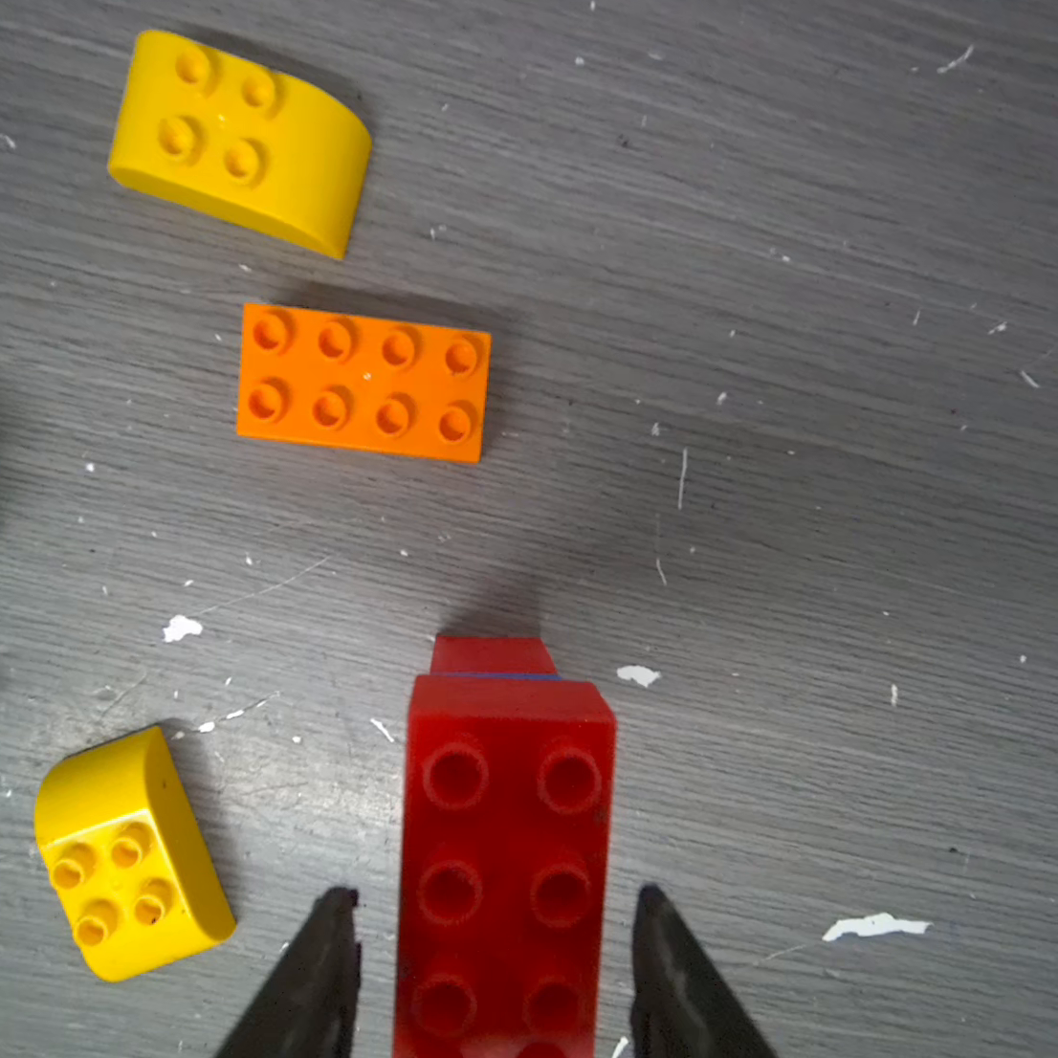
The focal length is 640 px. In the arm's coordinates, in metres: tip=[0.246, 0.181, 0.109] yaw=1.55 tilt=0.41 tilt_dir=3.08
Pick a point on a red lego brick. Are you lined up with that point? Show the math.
Red lego brick: at (510, 746)
Spot straight below the gripper: (509, 917)
Offset right in the image ≈ 0.000 m
Offset up in the image ≈ 0.026 m
Image right, in the arm's axes = (cos(yaw), sin(yaw)) = (cos(1.55), sin(1.55)) = (0.021, 1.000)
Image up, in the arm's axes = (-sin(yaw), cos(yaw)) = (-1.000, 0.021)
Move = offset right * image right + offset up * image up = 0.000 * (0.021, 1.000) + 0.026 * (-1.000, 0.021) = (-0.026, 0.001) m
Target = tip + move = (0.246, 0.181) + (-0.026, 0.001) = (0.220, 0.182) m
Length of the move = sqrt((-0.026)^2 + 0.001^2) = 0.026 m
Lined up (within 0.02 m)? 0.026 >= 0.02, so no
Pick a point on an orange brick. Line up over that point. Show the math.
Orange brick: at (357, 384)
Spot straight below the gripper: (509, 917)
Offset right in the image ≈ -0.038 m
Offset up in the image ≈ 0.085 m
Image right, in the arm's axes = (cos(yaw), sin(yaw)) = (cos(1.55), sin(1.55)) = (0.021, 1.000)
Image up, in the arm's axes = (-sin(yaw), cos(yaw)) = (-1.000, 0.021)
Move = offset right * image right + offset up * image up = -0.038 * (0.021, 1.000) + 0.085 * (-1.000, 0.021) = (-0.086, -0.036) m
Target = tip + move = (0.246, 0.181) + (-0.086, -0.036) = (0.160, 0.145) m
Length of the move = sqrt((-0.086)^2 + (-0.036)^2) = 0.093 m
Lined up before moving (within 0.02 m)? 0.093 >= 0.02, so no
